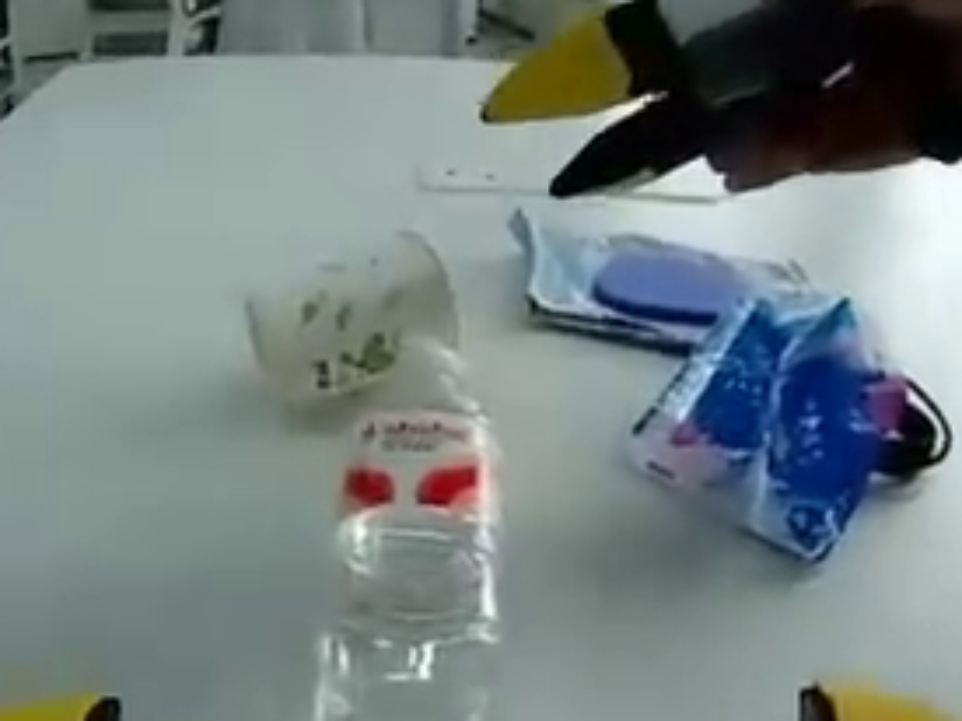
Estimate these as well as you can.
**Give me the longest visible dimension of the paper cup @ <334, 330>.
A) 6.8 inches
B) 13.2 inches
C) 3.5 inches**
C

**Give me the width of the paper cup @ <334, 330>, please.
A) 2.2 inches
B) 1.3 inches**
A

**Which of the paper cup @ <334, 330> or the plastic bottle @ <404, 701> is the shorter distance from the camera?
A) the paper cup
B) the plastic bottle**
B

